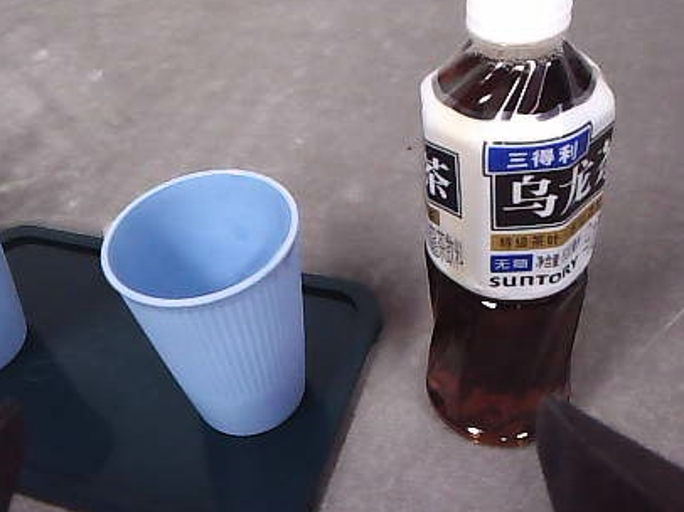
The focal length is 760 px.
Prompt: Does the bottle at 519,110 sit on the left-hand side of the gripper in this picture?
Response: no

Prompt: To point my fingers straight at the tray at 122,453, up or down in my image?
Response: down

Prompt: Gripper needs to go left or right to reach the tray?
Response: left

